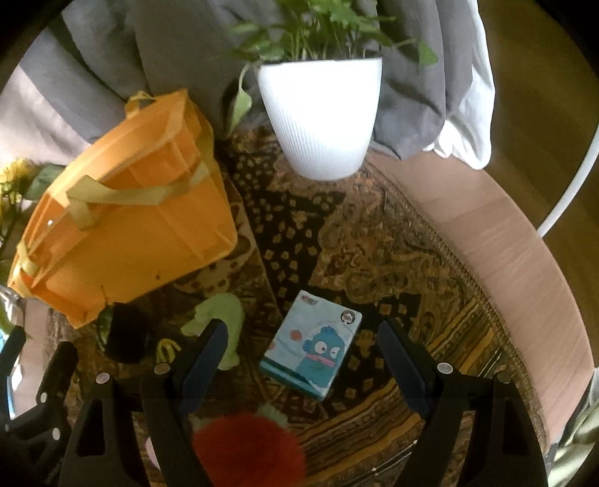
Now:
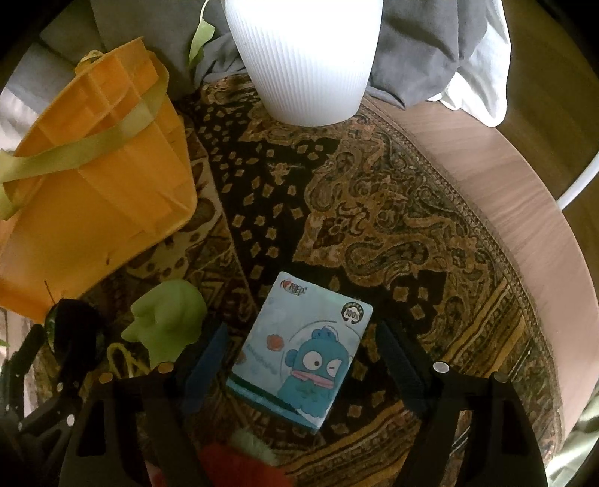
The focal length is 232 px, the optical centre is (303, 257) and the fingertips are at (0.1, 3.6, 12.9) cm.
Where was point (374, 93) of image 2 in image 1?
[376, 148]
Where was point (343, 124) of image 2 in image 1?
[349, 179]
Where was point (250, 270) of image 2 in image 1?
[277, 290]
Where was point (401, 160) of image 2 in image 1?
[393, 209]
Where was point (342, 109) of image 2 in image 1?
[349, 166]
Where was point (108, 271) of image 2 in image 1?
[157, 285]
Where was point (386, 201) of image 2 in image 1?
[378, 242]
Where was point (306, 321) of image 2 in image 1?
[317, 321]
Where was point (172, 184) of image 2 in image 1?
[218, 222]
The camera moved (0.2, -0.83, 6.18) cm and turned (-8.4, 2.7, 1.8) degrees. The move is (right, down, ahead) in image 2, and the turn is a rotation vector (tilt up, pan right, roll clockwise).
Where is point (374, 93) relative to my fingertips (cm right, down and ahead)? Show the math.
Match in image 1: (376, 148)
Lens distortion: too large to triangulate
Depth: about 22.2 cm
Right of the camera: about 8.8 cm
Down from the camera: about -20.1 cm
From the fingertips = (right, down, depth) - fingertips = (8.8, -20.1, 22.2) - (0.1, 3.6, 12.9) = (8.7, -23.7, 9.3) cm
Would closing now pinch that exact spot? no
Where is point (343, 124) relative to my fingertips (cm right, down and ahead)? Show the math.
Match in image 1: (349, 179)
Lens distortion: too large to triangulate
Depth: about 20.4 cm
Right of the camera: about 4.1 cm
Down from the camera: about -13.4 cm
From the fingertips = (right, down, depth) - fingertips = (4.1, -13.4, 20.4) - (0.1, 3.6, 12.9) = (4.0, -17.0, 7.5) cm
Would closing now pinch that exact spot? no
